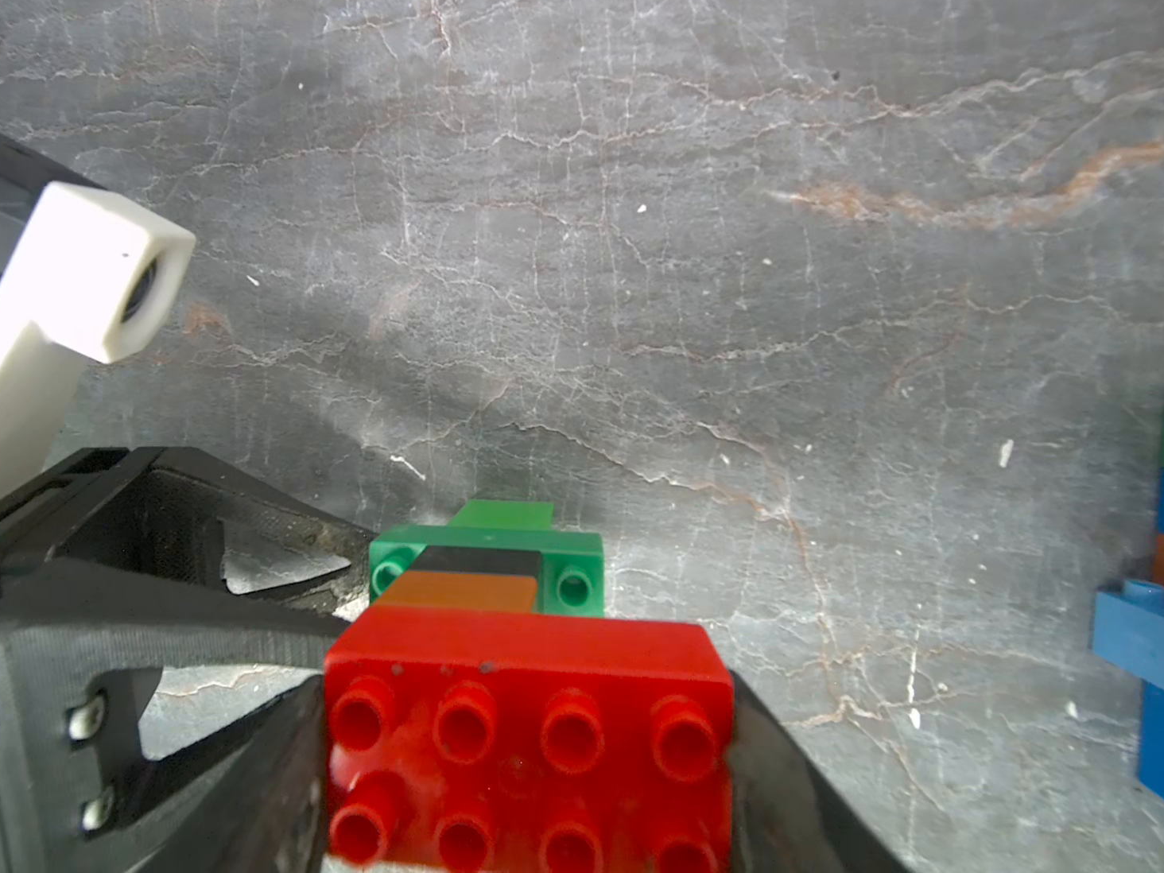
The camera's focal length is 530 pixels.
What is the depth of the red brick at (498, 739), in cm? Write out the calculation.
True span ≈ 5.7 cm
Opposite edges: (331, 734), (724, 746)
Span in the image = √((724 − 331)² + (746 − 734)²) = 393 px
Depth = focal length × true span ÷ span in the image = 530 × 5.7 ÷ 393 = 7.7 cm
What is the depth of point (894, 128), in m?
0.182
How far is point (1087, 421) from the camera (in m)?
0.176
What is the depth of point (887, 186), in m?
0.182
